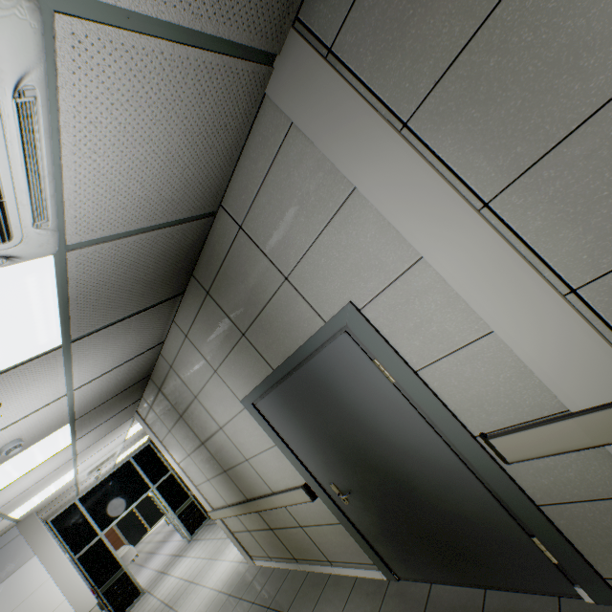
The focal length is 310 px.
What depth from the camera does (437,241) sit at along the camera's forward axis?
1.41m

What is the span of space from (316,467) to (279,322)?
4.84 ft

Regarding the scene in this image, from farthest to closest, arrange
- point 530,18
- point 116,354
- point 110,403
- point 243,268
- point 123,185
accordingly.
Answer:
point 110,403
point 116,354
point 243,268
point 123,185
point 530,18

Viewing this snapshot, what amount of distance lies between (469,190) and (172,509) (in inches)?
479

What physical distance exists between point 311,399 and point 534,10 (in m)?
2.35

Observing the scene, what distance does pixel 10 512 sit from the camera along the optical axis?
4812 millimetres

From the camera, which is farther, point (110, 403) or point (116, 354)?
point (110, 403)

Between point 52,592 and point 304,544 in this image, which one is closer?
point 304,544

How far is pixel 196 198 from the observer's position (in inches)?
74.4

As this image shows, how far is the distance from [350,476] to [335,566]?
1728 millimetres

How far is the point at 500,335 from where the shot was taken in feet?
4.67

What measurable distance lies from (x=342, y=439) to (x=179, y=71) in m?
2.46

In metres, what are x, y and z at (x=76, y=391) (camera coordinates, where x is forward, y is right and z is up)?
(2.91, -2.19, -0.82)

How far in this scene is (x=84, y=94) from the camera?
3.39ft

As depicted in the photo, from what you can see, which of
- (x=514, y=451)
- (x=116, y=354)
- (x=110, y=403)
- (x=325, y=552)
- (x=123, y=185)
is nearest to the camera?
(x=123, y=185)

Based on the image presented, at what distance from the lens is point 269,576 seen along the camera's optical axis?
451cm

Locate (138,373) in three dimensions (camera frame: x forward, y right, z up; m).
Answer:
(3.80, -2.08, -0.84)

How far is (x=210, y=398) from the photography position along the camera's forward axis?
139 inches

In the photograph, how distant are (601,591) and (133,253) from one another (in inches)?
129

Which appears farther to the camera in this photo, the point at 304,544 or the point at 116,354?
the point at 304,544

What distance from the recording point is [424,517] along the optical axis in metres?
2.27

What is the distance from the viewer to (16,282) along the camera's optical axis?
1.44 m

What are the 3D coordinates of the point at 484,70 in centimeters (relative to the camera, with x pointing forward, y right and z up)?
(111, 65, 86)
